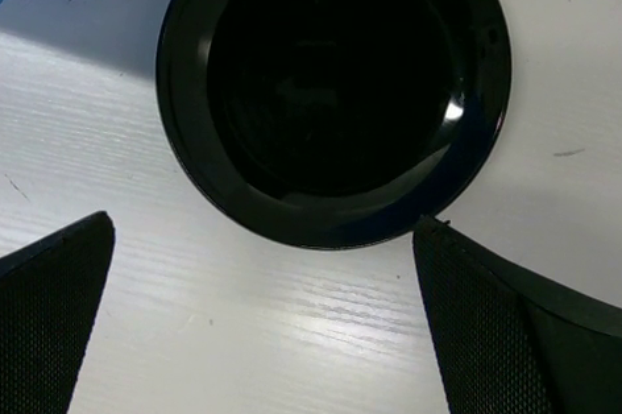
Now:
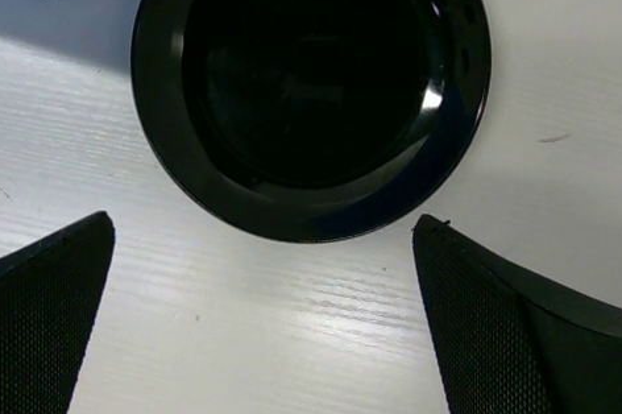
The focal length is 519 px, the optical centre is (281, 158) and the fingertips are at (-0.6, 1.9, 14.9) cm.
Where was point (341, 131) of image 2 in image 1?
[363, 140]
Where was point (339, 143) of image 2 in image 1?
[360, 151]
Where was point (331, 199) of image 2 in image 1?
[349, 207]
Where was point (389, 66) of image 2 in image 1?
[412, 78]
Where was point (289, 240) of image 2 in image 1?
[307, 247]
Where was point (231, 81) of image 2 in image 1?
[254, 88]
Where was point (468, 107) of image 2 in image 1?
[489, 119]
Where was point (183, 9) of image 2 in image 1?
[212, 17]
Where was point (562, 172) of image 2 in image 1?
[575, 185]
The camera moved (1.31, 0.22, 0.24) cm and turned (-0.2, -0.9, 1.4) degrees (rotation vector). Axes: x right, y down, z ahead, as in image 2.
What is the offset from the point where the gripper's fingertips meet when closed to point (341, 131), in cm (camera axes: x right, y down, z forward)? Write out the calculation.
Same point in image 1: (363, 140)
Lens distortion: small
With the camera's turn undone = (363, 140) rotated by (0.2, 0.9, -1.4) degrees = (371, 136)
Shift in x = 371 - 341 = 30 px
Pixels from centre = 371 - 281 = 90 px
Depth = (focal length · move right - pixels from centre · move ahead) / shift = (519 · 1.31 - 90 · 0.24) / 30 = (679.89 - 21.6) / 30 = 658.29 / 30 = 21.9 cm
Right of the camera = (x - centre x) · depth / focal length = (341 - 281) · 21.9 / 519 = 2.5 cm
Down from the camera = (y - centre y) · depth / focal length = (131 - 158) · 21.9 / 519 = -1.1 cm
From the fingertips = (right, down, depth) - fingertips = (2.5, -1.1, 21.9) - (-0.6, 1.9, 14.9) = (3.1, -3.0, 7.0) cm
Between the fingers? no
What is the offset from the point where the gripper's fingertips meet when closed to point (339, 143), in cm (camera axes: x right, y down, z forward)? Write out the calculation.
Same point in image 1: (360, 151)
Lens distortion: small
With the camera's turn undone = (360, 151) rotated by (0.2, 0.9, -1.4) degrees = (368, 147)
Shift in x = 368 - 339 = 29 px
Pixels from centre = 368 - 281 = 87 px
Depth = (focal length · move right - pixels from centre · move ahead) / shift = (519 · 1.31 - 87 · 0.24) / 29 = (679.89 - 20.88) / 29 = 659.01 / 29 = 22.7 cm
Right of the camera = (x - centre x) · depth / focal length = (339 - 281) · 22.7 / 519 = 2.5 cm
Down from the camera = (y - centre y) · depth / focal length = (143 - 158) · 22.7 / 519 = -0.7 cm
From the fingertips = (right, down, depth) - fingertips = (2.5, -0.7, 22.7) - (-0.6, 1.9, 14.9) = (3.1, -2.6, 7.8) cm
Between the fingers? no
